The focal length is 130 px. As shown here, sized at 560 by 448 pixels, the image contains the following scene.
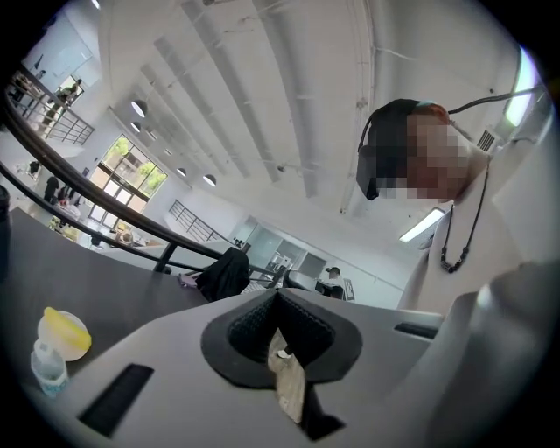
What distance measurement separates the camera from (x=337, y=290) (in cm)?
28.5

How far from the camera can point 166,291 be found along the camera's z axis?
1.647ft

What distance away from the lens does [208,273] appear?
84.7 centimetres

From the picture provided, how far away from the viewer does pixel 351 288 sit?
31.2 cm

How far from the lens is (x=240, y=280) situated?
991 mm

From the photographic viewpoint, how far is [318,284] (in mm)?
273

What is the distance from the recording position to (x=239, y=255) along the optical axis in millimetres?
1011

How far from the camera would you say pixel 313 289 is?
0.254 meters

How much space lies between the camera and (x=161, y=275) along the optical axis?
0.604m
